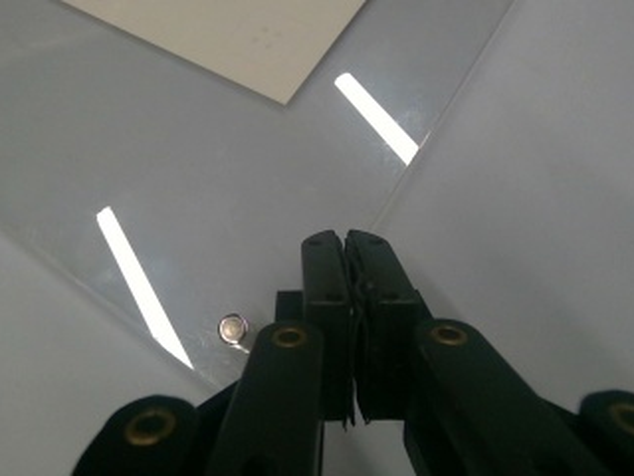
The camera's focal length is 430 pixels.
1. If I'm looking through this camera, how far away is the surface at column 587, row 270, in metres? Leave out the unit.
0.121
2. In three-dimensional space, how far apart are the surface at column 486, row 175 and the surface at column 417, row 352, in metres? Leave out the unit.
0.083
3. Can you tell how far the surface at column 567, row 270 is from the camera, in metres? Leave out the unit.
0.122
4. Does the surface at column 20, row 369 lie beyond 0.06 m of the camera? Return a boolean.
true
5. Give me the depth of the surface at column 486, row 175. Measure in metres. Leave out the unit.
0.135
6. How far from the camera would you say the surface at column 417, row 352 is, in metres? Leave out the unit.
0.071
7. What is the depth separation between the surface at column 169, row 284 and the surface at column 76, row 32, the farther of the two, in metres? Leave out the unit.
0.046
